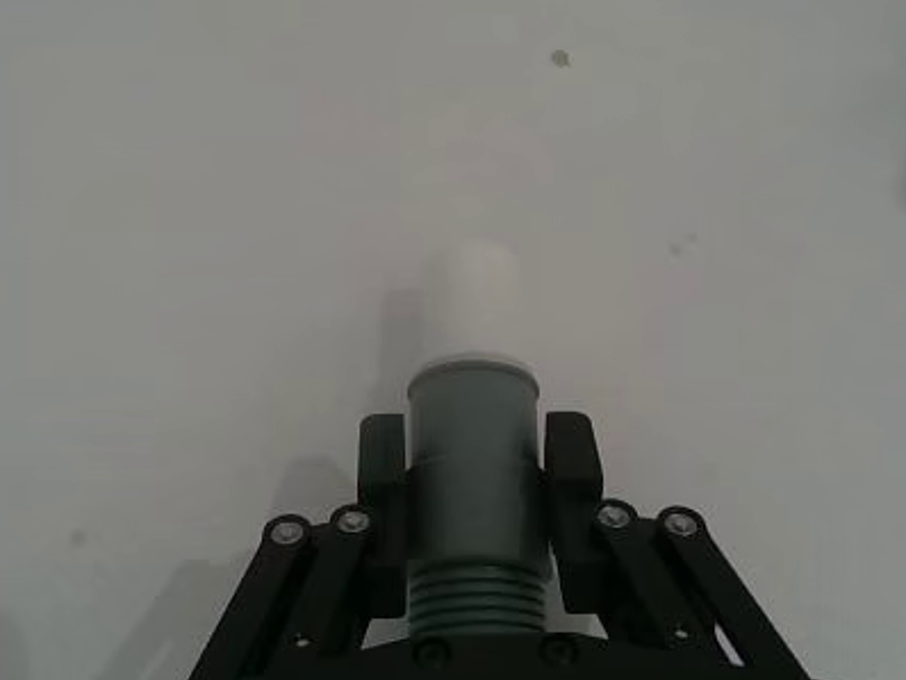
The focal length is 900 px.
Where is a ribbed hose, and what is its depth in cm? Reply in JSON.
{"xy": [458, 596], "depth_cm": 14.7}
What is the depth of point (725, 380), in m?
0.191
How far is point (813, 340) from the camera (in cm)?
19.7
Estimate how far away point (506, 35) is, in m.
0.243
